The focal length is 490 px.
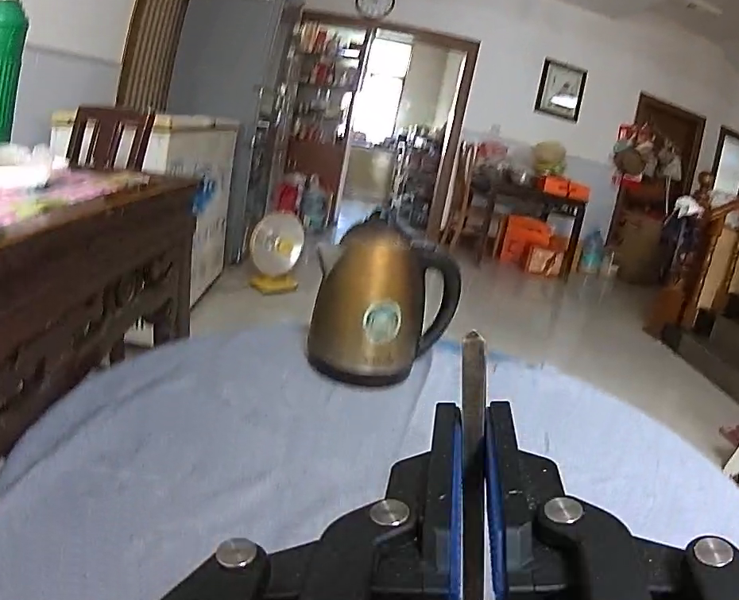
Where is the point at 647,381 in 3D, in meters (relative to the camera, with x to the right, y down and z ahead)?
(1.458, 0.446, 2.266)

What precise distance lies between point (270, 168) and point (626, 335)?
109.56 inches

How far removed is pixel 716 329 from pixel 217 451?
3.174 meters

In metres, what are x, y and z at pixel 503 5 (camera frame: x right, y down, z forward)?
(1.176, -2.870, 3.976)

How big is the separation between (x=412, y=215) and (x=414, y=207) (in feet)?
0.301

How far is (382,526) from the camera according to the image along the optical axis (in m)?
0.081

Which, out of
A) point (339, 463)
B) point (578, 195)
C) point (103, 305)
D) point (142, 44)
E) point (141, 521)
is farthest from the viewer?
point (578, 195)

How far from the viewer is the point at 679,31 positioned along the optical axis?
389.6 cm

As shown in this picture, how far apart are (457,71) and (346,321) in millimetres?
4403

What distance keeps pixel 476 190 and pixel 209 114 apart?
8.392 feet

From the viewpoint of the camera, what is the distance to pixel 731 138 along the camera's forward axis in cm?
432.6

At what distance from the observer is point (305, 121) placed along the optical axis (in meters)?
4.393

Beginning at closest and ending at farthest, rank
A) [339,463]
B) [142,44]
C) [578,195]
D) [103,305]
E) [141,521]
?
[141,521], [339,463], [103,305], [142,44], [578,195]

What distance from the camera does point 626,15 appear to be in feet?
12.245

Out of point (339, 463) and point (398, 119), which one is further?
point (398, 119)

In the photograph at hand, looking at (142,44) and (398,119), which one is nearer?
(142,44)

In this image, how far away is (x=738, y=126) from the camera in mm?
4230

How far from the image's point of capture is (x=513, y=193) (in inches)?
157.99

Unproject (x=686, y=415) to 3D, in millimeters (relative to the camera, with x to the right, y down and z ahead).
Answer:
(1482, 570, 1921)

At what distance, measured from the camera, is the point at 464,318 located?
109.99 inches

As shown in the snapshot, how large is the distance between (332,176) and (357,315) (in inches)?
161.72

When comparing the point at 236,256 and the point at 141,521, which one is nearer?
the point at 141,521

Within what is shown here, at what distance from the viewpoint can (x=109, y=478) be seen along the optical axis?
0.405 m
